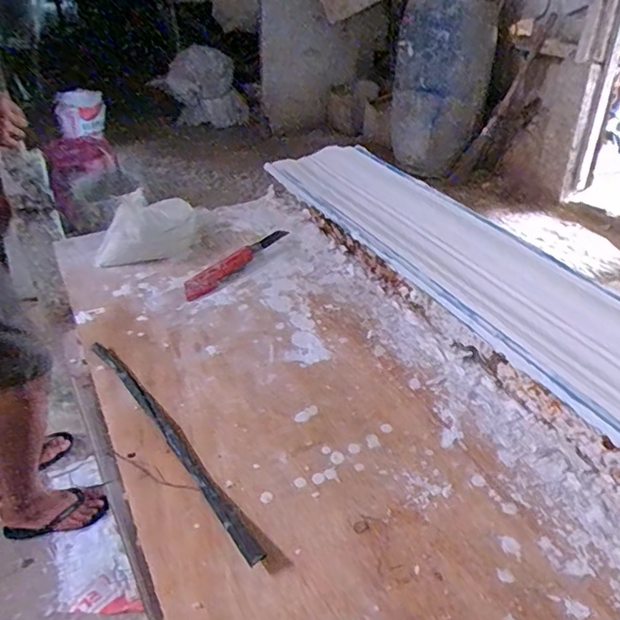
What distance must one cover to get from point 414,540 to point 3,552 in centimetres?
125.5

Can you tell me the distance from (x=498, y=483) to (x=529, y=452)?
5.1 cm

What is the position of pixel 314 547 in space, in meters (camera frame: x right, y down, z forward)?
(0.004, 0.195, 0.464)

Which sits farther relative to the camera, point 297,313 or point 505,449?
point 297,313

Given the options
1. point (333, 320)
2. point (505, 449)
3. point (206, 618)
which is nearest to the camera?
point (206, 618)

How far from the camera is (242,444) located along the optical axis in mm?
550

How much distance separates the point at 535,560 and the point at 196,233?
641 millimetres

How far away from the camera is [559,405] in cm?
55.8

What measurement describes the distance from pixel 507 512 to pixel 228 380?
12.16 inches

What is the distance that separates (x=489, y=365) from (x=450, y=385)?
0.051 meters

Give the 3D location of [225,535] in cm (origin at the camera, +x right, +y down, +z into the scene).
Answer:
(-7.0, 18.6, 46.6)

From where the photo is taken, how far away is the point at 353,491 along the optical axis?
0.511m

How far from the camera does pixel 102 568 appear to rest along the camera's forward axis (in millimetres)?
1296

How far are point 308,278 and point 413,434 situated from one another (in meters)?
0.311

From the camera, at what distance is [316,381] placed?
63.0cm

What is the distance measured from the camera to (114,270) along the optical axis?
2.719 ft

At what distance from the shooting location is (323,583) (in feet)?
1.439

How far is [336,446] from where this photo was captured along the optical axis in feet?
1.809

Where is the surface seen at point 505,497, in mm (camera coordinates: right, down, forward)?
(175, 169, 506)

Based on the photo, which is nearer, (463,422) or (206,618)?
(206,618)

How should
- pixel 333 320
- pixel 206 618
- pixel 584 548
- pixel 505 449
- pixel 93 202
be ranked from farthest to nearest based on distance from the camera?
1. pixel 93 202
2. pixel 333 320
3. pixel 505 449
4. pixel 584 548
5. pixel 206 618

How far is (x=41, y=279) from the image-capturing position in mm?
2003

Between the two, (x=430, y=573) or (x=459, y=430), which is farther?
(x=459, y=430)
